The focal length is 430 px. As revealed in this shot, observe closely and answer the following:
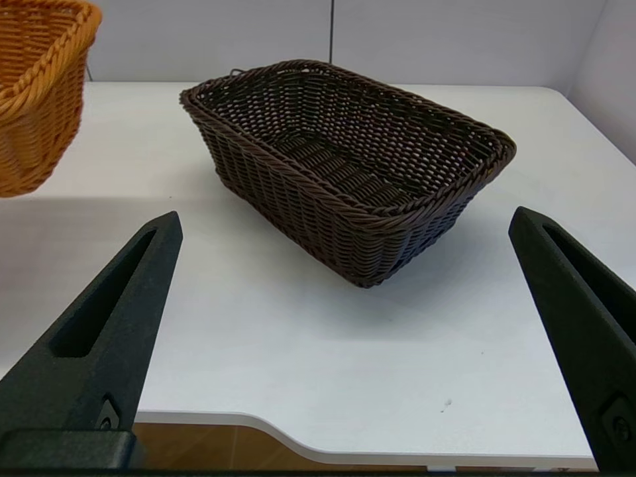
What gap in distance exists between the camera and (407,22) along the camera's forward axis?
634 millimetres

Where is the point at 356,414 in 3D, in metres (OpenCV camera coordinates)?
(0.023, 0.106, 0.256)

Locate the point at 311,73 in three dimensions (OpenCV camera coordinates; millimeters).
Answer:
(-8, -183, 477)

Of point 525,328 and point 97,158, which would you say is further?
point 97,158

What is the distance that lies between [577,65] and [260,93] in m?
0.522

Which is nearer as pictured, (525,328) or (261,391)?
(261,391)

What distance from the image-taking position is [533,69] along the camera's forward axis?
0.678m

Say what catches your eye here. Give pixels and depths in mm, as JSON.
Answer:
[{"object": "counter", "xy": [278, 344], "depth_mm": 296}, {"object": "dark brown basket", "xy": [345, 159], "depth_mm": 481}]

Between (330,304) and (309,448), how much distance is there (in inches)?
4.39

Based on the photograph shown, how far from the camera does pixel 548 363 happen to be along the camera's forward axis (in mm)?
287

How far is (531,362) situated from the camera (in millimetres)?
288

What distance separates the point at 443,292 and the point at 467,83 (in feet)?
1.574

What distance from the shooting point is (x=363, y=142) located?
1.529ft

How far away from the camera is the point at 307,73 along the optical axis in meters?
0.479

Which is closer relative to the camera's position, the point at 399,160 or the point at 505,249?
the point at 505,249

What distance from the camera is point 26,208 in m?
0.420

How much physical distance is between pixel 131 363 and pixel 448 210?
10.33 inches

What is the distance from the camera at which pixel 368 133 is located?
0.456 metres
